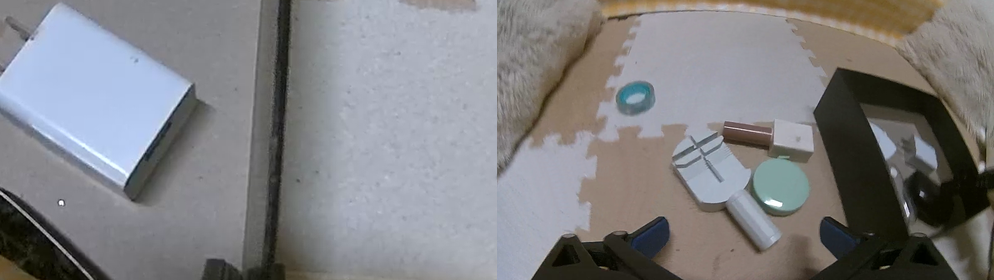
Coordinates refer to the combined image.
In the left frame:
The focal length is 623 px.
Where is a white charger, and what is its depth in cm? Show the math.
Location: (95, 101)
Opposite edges: (59, 153), (129, 44)
Apparent span = √((129 - 59)² + (153 - 44)²) = 130 px
Physical span ≈ 3.4 cm
Depth = focal length · physical span / apparent span = 623 · 3.4 / 130 = 16.3 cm
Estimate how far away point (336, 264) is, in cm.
17.3
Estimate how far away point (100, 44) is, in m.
0.16
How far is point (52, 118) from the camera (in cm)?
15.6
